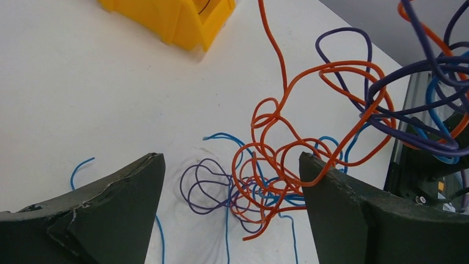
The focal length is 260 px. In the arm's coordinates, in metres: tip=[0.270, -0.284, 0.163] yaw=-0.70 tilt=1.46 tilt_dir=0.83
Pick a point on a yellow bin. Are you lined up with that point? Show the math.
Yellow bin: at (183, 6)
Where the gripper would land if lowered straight down: (176, 218)
Offset right in the image ~ -0.034 m, after correcting for the viewing angle (in raw pixels, the point is right of the landing spot)
Offset up in the image ~ 0.225 m
Image right, in the arm's axes = (cos(yaw), sin(yaw)) = (cos(-0.70), sin(-0.70)) = (0.765, -0.644)
Image up, in the arm's axes = (-sin(yaw), cos(yaw)) = (0.644, 0.765)
Move = offset right * image right + offset up * image up = -0.034 * (0.765, -0.644) + 0.225 * (0.644, 0.765) = (0.119, 0.194) m
Goal = tip + move = (0.270, -0.284) + (0.119, 0.194) = (0.389, -0.090) m
Distance to move = sqrt(0.119**2 + 0.194**2) = 0.228 m
Lined up (within 0.02 m)? 0.228 >= 0.02, so no
